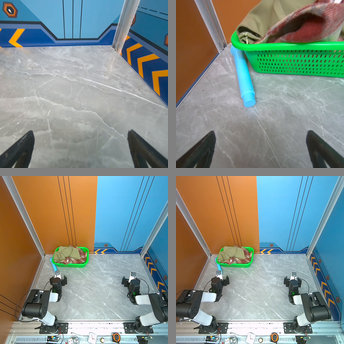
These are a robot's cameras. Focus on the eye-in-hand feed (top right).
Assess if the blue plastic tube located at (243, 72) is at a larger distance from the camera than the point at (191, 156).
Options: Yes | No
Yes

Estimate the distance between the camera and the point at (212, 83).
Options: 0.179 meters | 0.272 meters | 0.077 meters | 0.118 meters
0.272 meters

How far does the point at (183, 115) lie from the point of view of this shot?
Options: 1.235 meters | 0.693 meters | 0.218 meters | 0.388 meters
0.218 meters

